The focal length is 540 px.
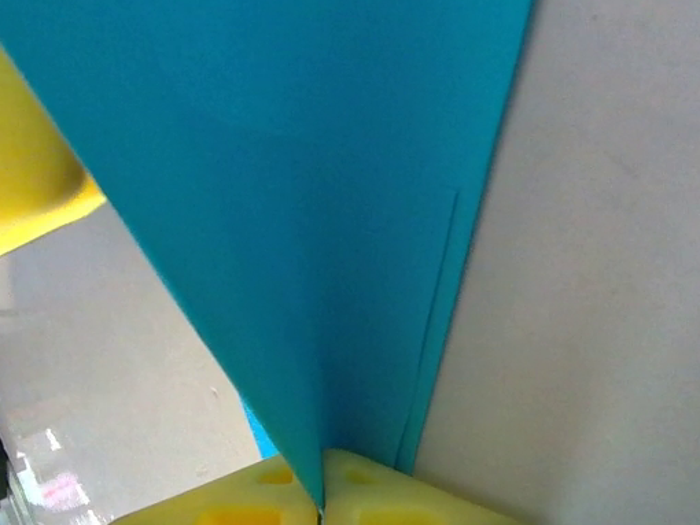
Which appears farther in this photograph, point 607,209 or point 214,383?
point 214,383

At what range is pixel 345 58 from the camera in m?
0.068

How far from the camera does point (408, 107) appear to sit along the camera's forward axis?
0.067 metres

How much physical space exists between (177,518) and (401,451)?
0.035m

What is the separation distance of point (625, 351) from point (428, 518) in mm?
33

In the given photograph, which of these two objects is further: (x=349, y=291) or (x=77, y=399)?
(x=77, y=399)

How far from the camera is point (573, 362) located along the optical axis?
0.205 feet

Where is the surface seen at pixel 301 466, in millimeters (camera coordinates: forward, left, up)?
(77, 7, -30)

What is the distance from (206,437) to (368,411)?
6.1cm

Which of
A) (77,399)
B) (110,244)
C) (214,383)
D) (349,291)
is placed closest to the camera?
(349,291)

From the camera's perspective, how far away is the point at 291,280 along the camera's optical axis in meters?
0.078

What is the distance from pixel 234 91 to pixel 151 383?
0.103 meters

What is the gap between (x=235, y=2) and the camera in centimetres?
6.3

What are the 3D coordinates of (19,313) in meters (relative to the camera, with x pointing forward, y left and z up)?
(0.236, 0.152, -0.023)

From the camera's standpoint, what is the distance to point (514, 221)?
65mm

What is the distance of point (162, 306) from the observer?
132mm

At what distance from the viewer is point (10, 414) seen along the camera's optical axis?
0.958 feet

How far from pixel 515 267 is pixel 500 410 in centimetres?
1.9

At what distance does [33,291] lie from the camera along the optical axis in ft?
0.697

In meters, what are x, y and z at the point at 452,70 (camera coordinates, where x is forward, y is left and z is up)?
(0.064, -0.012, 0.022)

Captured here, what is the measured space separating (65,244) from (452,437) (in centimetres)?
15.2

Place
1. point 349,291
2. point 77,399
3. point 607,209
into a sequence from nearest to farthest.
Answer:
1. point 607,209
2. point 349,291
3. point 77,399

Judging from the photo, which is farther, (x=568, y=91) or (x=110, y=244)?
(x=110, y=244)
